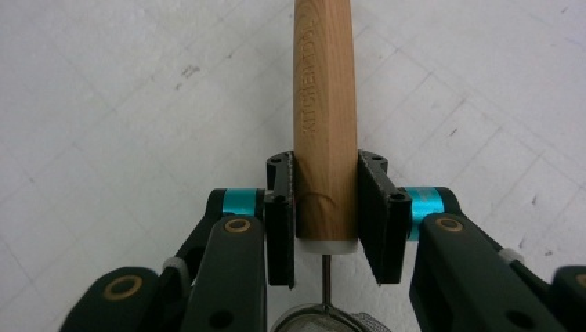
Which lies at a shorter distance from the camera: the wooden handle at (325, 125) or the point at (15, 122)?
the wooden handle at (325, 125)
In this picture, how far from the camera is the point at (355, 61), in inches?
5.8 in
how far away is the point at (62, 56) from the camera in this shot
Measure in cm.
15.4 cm
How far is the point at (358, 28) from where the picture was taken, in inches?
6.0 in
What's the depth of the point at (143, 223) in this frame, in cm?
13.1 cm
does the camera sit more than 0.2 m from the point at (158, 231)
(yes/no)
no
